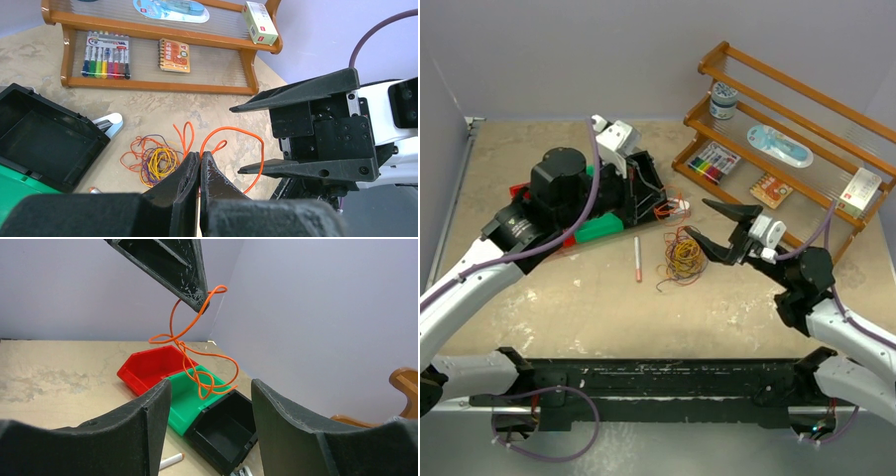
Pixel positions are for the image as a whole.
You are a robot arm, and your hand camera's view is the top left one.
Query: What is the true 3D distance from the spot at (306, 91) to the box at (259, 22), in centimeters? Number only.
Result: 35.7
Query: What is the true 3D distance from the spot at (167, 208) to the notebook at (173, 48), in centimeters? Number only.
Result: 59.6
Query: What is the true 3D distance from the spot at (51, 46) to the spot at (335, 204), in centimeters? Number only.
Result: 79.5
